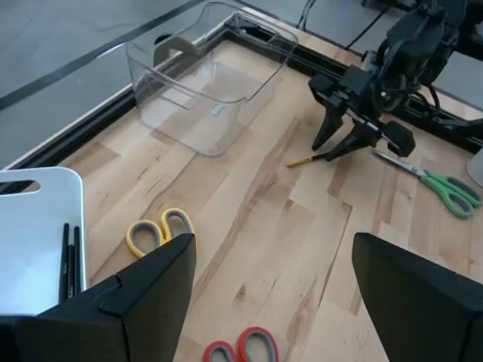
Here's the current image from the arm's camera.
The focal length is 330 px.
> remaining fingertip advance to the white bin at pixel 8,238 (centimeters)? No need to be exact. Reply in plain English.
The fingertips would draw level with the white bin at pixel 8,238 after a forward move of 21 cm.
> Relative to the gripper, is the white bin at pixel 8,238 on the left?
Yes
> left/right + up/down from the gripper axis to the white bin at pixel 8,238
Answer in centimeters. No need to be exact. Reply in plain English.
To center the white bin at pixel 8,238 on the tool axis, the gripper moves 26 cm to the left and 11 cm down.
